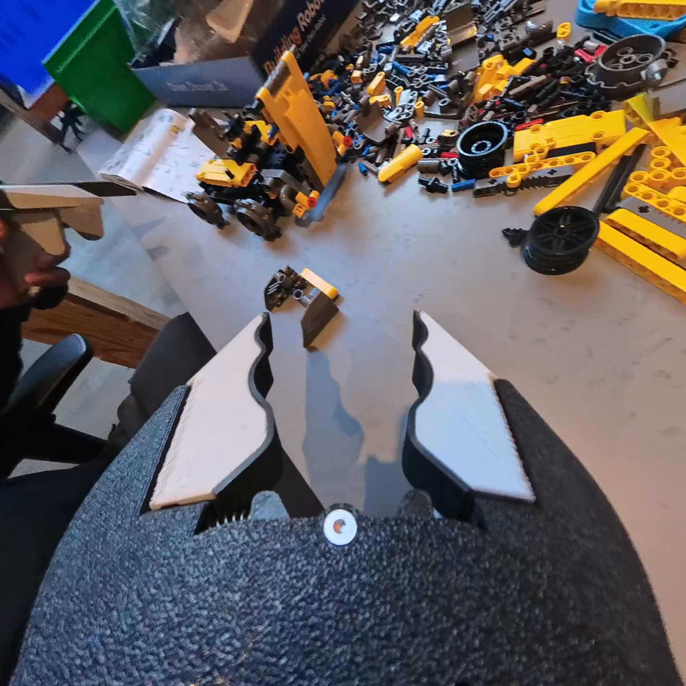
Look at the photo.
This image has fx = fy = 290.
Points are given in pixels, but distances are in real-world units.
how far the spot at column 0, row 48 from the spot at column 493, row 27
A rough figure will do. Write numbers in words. thirty-eight inches
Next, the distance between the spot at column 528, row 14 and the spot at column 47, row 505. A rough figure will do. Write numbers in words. twenty-three inches
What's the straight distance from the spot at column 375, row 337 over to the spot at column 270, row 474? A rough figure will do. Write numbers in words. five inches
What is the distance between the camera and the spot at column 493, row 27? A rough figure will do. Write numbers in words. ten inches
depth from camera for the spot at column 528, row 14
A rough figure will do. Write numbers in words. nine inches
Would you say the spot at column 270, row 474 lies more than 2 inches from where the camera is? yes
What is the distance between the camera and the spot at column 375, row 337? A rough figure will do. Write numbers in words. eight inches
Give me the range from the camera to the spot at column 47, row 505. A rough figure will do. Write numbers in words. ten inches
